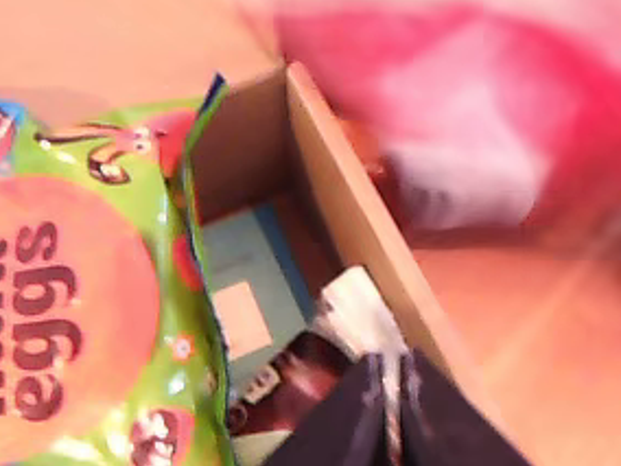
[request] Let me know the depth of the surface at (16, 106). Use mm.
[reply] 231mm
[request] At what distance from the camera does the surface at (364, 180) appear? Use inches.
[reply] 9.7in
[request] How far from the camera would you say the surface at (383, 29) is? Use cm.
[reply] 26.7cm
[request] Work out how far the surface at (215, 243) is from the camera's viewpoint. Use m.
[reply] 0.304m
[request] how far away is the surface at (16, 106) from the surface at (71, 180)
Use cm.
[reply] 2.4cm
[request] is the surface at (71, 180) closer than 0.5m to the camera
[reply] yes
